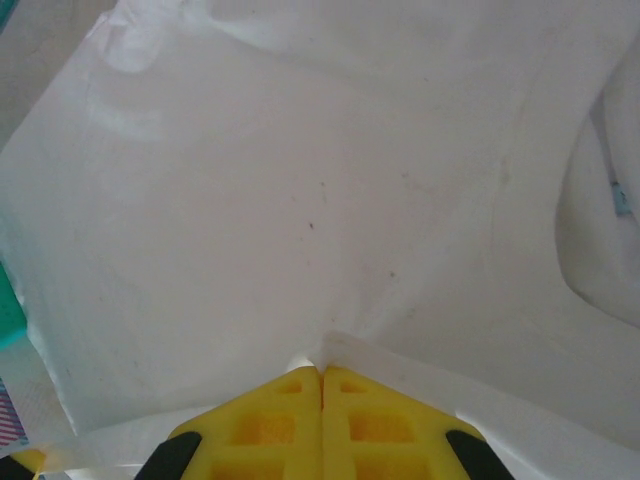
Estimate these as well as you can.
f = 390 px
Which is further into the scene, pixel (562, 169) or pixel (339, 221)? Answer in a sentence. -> As for pixel (562, 169) and pixel (339, 221), the farther away is pixel (339, 221).
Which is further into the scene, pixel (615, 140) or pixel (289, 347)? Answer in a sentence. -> As for pixel (615, 140) and pixel (289, 347), the farther away is pixel (289, 347).
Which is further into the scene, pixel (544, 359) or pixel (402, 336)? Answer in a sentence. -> As for pixel (544, 359) and pixel (402, 336), the farther away is pixel (402, 336).
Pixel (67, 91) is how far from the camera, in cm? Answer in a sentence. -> Pixel (67, 91) appears at a camera distance of 35.9 centimeters.
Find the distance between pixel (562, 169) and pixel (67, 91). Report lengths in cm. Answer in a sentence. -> The segment joining pixel (562, 169) and pixel (67, 91) has a length of 40.1 centimeters.
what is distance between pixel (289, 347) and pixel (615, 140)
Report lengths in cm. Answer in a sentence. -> The Euclidean distance from pixel (289, 347) to pixel (615, 140) measures 22.9 centimeters.
